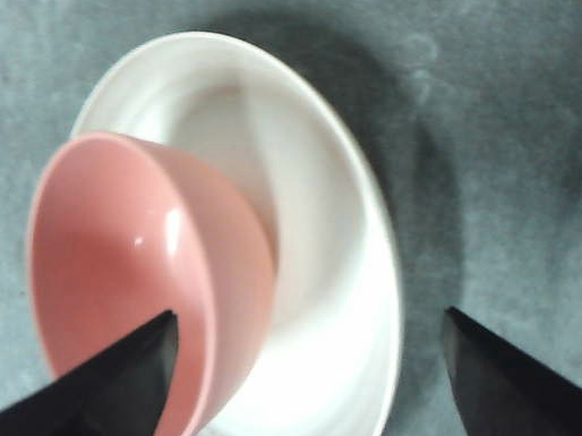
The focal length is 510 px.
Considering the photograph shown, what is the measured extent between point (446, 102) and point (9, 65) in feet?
1.01

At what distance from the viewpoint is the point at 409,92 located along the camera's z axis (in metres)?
0.17

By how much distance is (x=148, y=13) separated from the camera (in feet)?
0.83

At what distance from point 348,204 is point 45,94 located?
23.1cm

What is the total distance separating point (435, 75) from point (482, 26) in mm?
20

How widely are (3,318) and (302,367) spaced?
0.945 feet

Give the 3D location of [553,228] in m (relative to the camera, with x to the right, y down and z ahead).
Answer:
(0.077, 0.003, 0.149)

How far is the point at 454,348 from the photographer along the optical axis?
0.11 meters

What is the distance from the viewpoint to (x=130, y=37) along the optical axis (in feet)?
0.86

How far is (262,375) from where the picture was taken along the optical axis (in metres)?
0.23

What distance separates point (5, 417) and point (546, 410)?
8.2 centimetres

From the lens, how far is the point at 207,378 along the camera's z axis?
162 millimetres

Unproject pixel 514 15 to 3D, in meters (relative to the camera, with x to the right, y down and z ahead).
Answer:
(0.066, -0.060, 0.148)

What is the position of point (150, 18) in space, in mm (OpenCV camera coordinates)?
(-69, -98, 253)

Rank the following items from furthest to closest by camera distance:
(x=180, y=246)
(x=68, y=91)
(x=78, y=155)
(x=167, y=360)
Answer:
(x=68, y=91) → (x=180, y=246) → (x=78, y=155) → (x=167, y=360)

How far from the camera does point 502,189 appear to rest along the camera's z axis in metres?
0.16

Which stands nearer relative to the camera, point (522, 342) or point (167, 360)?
point (167, 360)

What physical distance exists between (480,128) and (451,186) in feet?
0.07

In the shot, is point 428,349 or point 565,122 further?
point 428,349

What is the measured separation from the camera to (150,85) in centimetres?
23.5

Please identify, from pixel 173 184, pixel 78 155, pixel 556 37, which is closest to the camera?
pixel 556 37

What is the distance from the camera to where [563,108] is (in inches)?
5.64
